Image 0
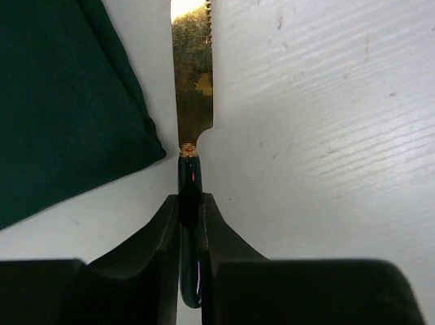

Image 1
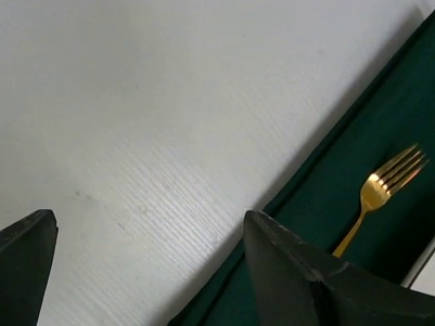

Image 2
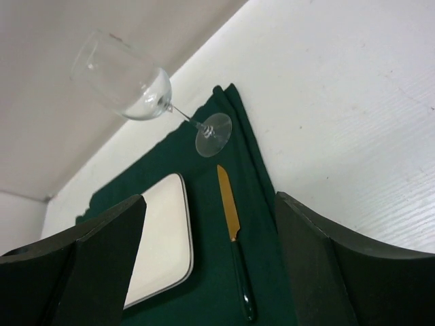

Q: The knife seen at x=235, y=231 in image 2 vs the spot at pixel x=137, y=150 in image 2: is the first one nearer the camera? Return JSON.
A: {"estimate": true}
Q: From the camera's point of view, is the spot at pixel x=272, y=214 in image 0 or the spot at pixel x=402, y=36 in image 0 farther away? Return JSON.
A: {"estimate": "spot at pixel x=272, y=214 in image 0"}
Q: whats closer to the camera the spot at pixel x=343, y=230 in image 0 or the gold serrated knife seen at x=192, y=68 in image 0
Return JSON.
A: {"estimate": "gold serrated knife seen at x=192, y=68 in image 0"}
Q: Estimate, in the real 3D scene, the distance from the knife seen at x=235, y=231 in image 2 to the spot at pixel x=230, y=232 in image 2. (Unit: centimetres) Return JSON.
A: {"estimate_cm": 0.7}
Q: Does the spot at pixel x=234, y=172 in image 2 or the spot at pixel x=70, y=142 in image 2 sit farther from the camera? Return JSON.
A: {"estimate": "spot at pixel x=70, y=142 in image 2"}
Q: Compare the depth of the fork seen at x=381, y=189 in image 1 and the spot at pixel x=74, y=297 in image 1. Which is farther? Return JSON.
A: {"estimate": "fork seen at x=381, y=189 in image 1"}
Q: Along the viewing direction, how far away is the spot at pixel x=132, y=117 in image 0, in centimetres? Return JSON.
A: {"estimate_cm": 14.9}
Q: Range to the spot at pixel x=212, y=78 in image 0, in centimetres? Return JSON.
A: {"estimate_cm": 13.4}
